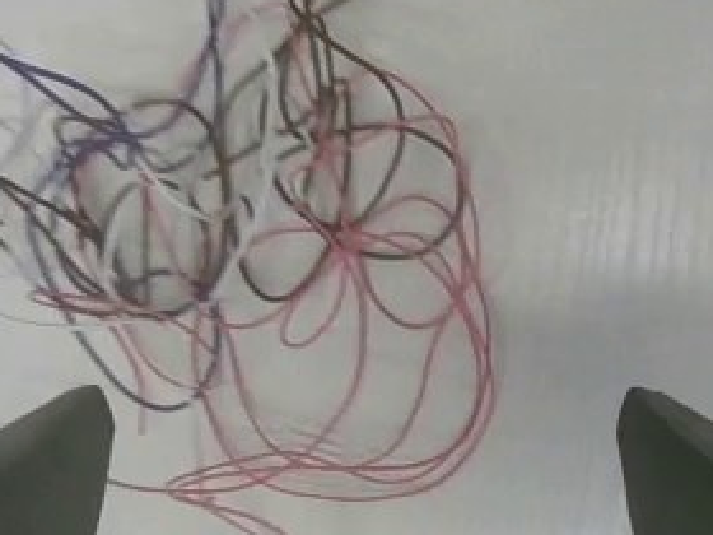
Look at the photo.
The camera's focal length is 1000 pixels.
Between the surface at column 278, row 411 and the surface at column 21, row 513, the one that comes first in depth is the surface at column 21, row 513.
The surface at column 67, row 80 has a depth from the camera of 36.3 cm.
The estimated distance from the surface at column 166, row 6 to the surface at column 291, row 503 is 17.7 cm.
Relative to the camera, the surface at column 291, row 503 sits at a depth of 33.1 cm.
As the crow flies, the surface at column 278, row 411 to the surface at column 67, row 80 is 14.4 cm.
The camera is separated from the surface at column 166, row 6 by 34.9 cm.
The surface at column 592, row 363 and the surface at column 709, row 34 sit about 10.3 cm from each other.
